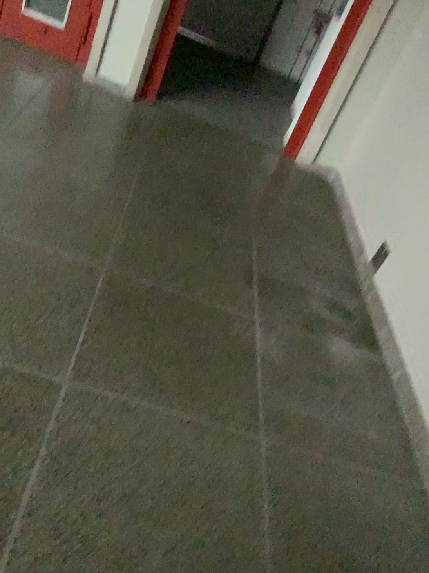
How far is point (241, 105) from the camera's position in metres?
4.97

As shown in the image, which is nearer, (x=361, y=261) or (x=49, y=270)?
(x=49, y=270)

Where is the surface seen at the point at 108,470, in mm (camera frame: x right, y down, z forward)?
(-297, 515, 1732)

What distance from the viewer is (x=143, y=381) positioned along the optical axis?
6.78ft

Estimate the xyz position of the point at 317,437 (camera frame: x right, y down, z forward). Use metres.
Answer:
(0.36, 0.53, 2.16)

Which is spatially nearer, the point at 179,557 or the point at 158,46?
the point at 179,557

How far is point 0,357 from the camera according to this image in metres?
1.91

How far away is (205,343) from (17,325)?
0.69 m

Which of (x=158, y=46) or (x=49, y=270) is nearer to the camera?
(x=49, y=270)

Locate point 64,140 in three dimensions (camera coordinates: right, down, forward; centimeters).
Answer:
(-79, -77, 329)

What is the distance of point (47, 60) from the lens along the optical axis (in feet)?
13.5

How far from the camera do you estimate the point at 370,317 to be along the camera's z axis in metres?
2.95

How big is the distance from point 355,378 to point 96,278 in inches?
44.0

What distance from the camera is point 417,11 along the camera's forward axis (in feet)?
12.5

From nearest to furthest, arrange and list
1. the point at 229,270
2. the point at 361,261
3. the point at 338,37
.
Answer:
the point at 229,270 < the point at 361,261 < the point at 338,37

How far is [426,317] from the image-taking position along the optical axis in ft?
8.63

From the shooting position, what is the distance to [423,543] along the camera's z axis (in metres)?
1.92

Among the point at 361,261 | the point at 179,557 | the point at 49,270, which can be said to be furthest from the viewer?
the point at 361,261

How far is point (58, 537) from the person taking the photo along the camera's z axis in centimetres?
151

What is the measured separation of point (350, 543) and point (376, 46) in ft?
10.5

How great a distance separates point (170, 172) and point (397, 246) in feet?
4.22

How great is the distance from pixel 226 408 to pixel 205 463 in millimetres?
273

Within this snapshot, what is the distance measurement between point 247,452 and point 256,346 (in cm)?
56
